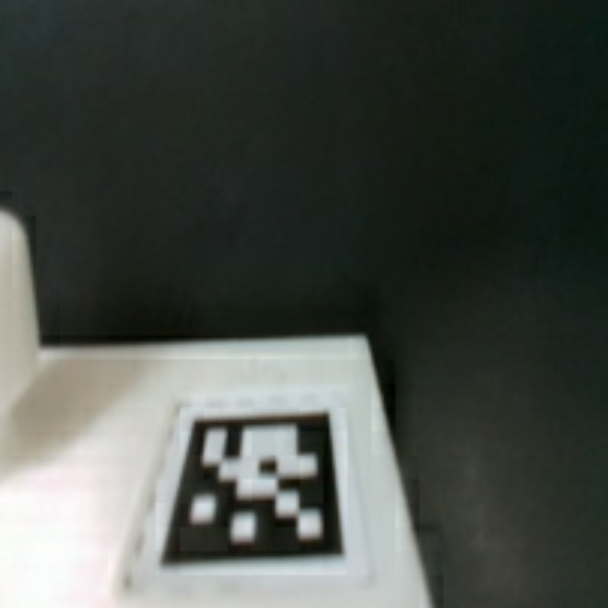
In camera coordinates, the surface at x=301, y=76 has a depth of 83 millimeters.
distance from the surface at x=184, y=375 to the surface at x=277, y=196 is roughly 25 millimeters
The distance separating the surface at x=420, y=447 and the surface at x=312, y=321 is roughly 27 millimeters.
